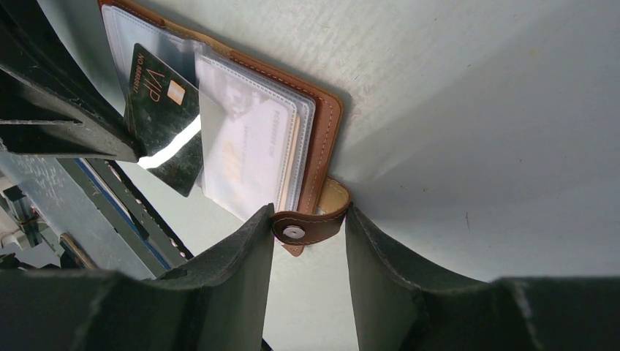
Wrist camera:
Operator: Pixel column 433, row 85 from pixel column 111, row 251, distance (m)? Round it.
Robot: 0.51 meters or so.
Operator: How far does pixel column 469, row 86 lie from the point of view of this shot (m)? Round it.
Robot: Looks like 0.10 meters.
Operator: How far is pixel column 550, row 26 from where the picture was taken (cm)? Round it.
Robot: That's 8 centimeters.
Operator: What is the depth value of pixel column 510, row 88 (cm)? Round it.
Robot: 9 centimeters or so.
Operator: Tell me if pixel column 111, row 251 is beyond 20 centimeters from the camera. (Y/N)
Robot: Y.
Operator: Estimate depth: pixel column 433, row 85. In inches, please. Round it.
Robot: Close to 4 inches.
